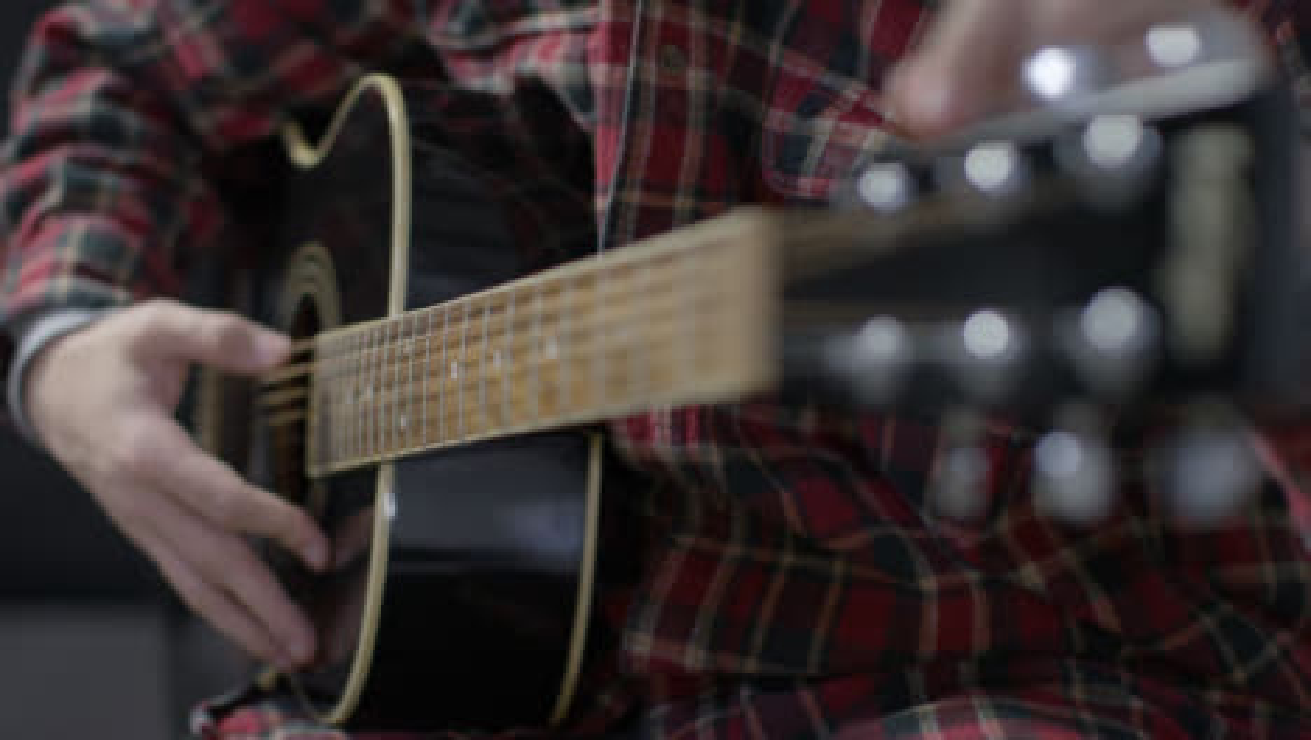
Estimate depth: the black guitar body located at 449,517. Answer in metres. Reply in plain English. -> The depth is 0.999 m.
